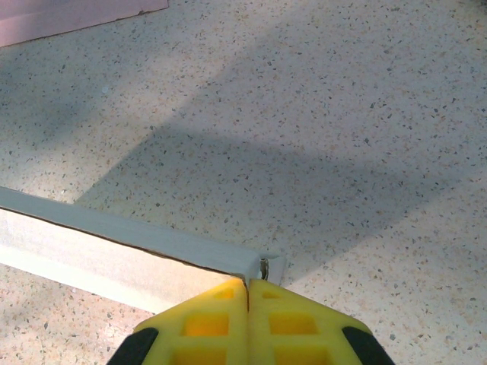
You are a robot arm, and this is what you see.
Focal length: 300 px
camera view, up or down, to get the fingers pointed at the pink sheet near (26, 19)
Nudge it up.
By how much should the gripper move forward to bring its tips level with the pink sheet? Report lengths in millimeters.
The pink sheet: 313 millimeters.
For alignment with the pink sheet, would you move the gripper left or right?
Left, I think.
